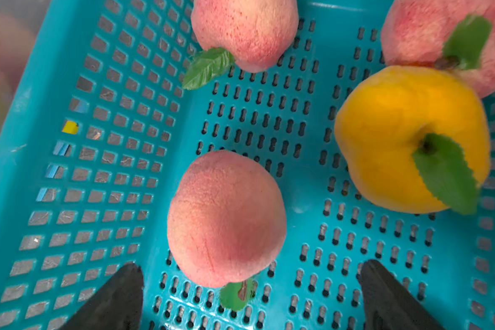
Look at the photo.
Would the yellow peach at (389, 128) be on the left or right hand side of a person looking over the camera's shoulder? right
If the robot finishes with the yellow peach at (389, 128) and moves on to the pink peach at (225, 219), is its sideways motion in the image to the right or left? left
